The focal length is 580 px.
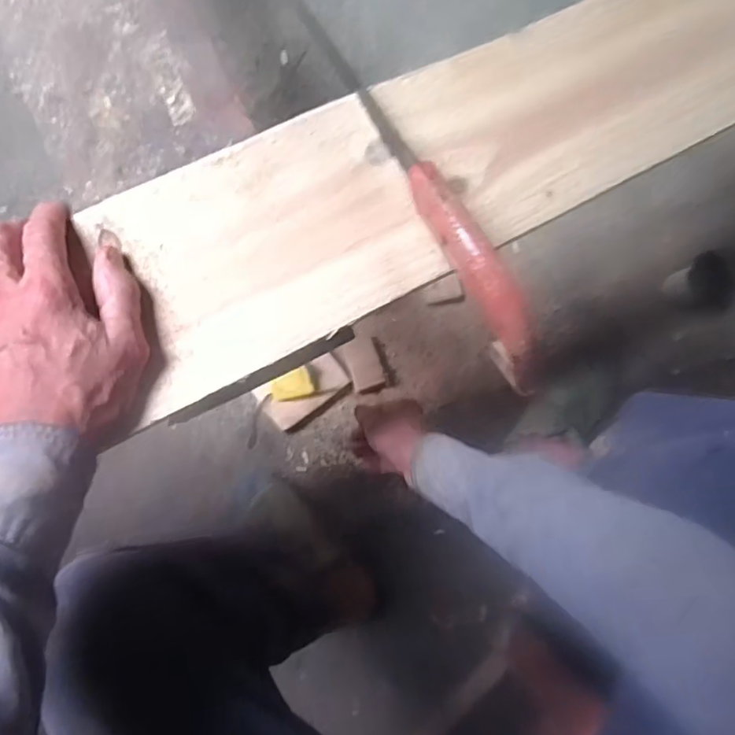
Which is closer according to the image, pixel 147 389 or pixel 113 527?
pixel 147 389

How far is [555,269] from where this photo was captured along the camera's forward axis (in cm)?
87.7

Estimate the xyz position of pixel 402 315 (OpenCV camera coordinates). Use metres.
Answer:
(0.053, -0.079, 0.879)

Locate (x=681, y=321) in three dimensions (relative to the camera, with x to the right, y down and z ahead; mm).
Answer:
(453, -66, 842)

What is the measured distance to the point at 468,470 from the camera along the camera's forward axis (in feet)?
1.66

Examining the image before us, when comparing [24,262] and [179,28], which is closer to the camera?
[24,262]

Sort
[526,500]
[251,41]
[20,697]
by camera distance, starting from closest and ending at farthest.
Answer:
[20,697], [526,500], [251,41]

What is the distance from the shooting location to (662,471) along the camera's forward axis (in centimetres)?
50.5

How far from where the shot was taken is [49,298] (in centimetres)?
31.0

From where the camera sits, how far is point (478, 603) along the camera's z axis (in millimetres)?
785

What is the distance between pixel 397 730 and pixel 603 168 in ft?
2.39

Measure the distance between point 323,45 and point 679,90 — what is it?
659 mm

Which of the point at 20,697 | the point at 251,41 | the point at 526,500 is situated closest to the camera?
the point at 20,697

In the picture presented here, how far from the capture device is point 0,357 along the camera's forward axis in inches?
12.11

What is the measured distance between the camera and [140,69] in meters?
0.40

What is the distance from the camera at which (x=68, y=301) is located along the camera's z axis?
0.32 m

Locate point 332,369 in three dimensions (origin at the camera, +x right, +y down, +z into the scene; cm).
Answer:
(-5.0, 0.3, 83.2)

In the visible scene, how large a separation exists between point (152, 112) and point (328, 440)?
534 millimetres

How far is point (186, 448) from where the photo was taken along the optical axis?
2.714 feet

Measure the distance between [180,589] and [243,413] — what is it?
0.46m

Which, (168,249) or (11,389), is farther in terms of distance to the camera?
(168,249)

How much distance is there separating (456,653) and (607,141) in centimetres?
66.1

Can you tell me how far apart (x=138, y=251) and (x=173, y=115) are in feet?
0.35
